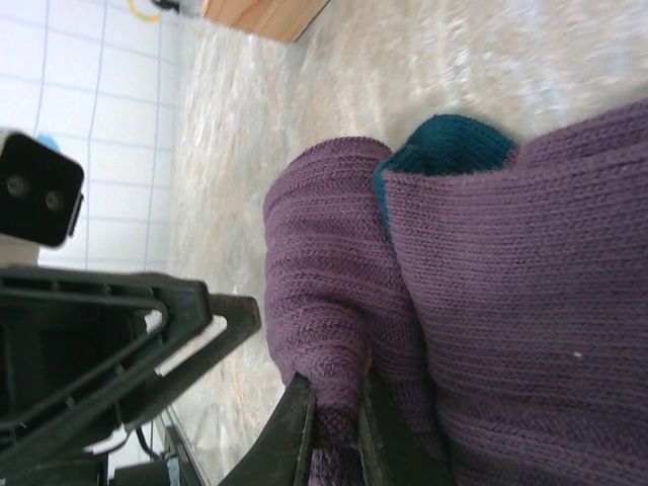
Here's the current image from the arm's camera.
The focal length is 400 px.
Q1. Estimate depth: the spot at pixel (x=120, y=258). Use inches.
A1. 26.5

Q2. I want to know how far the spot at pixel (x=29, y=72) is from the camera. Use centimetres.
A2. 63.2

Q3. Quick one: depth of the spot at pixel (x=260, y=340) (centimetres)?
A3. 23.9

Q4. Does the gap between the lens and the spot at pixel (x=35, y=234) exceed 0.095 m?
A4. Yes.

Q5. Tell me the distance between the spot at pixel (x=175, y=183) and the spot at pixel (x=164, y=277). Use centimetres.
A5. 53.3

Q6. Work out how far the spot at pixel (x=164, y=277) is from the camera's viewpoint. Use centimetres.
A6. 12.9

